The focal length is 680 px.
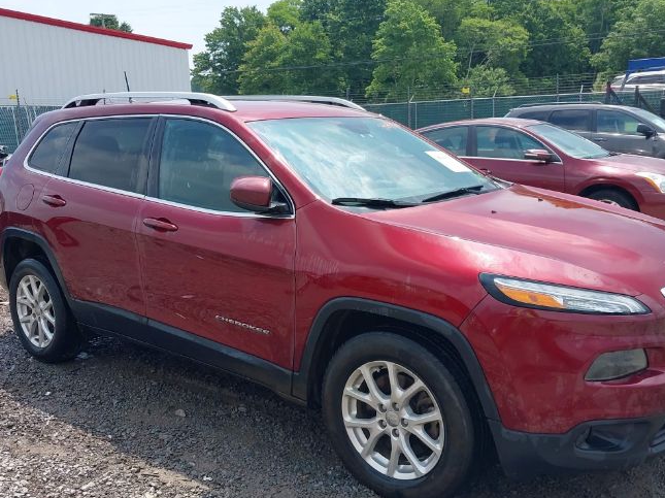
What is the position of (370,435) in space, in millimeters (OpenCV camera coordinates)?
(170, 833, 3045)

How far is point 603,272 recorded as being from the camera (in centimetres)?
269

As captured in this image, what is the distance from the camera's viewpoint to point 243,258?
3363 mm

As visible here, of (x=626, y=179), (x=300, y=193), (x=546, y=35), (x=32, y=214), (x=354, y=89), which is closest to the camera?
(x=300, y=193)

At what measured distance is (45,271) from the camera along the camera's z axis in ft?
15.2

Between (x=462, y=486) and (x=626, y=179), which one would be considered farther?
(x=626, y=179)

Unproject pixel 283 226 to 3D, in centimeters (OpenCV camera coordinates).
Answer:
(-24, -11, 325)

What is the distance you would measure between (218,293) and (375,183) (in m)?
0.99

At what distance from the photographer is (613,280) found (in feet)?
8.69

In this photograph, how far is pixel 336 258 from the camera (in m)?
3.03

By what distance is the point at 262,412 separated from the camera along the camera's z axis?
398cm

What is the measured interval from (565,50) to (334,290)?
79.0 meters

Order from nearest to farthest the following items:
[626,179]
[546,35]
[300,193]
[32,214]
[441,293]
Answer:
[441,293] < [300,193] < [32,214] < [626,179] < [546,35]

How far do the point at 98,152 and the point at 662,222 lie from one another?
337cm

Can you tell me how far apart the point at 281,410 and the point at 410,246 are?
63.0 inches

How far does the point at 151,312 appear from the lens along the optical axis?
3942 mm

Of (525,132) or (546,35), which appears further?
(546,35)

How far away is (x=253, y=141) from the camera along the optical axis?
353 centimetres

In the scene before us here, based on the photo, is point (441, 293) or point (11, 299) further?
point (11, 299)

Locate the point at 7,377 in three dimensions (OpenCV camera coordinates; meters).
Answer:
(-2.20, 0.87, 4.64)

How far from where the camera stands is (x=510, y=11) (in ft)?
257

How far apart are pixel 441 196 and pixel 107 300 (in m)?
2.14

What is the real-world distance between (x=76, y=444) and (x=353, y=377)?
5.50ft
